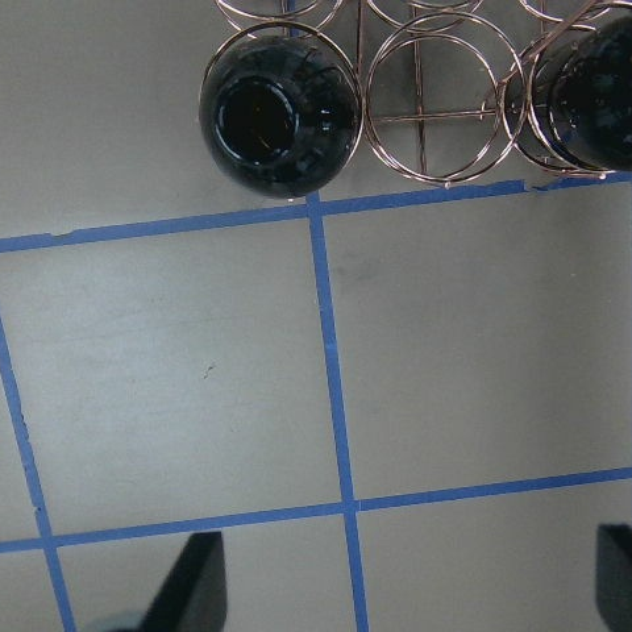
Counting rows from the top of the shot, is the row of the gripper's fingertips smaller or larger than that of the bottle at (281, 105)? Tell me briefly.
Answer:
The row number is larger for the gripper's fingertips.
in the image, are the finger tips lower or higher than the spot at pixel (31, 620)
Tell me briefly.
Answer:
In the image, the finger tips appear higher than the spot at pixel (31, 620).
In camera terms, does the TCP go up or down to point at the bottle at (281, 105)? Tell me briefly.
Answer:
Shift up, then it points at the bottle at (281, 105).
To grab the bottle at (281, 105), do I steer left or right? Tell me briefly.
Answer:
Left, I think.
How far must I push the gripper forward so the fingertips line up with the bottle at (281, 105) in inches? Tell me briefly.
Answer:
The bottle at (281, 105): 1.3 inches.
